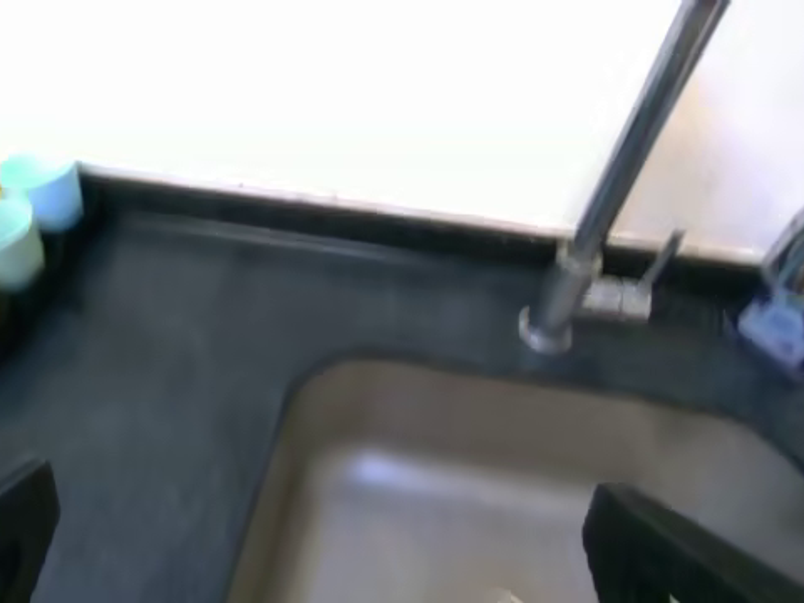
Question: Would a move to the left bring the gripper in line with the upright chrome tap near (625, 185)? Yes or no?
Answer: No.

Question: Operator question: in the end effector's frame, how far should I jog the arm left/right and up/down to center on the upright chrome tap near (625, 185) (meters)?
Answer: Right 0.221 meters, down 0.037 meters.

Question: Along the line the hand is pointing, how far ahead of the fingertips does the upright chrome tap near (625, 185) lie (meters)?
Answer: About 0.336 meters.

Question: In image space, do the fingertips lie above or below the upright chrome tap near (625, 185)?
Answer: Below.

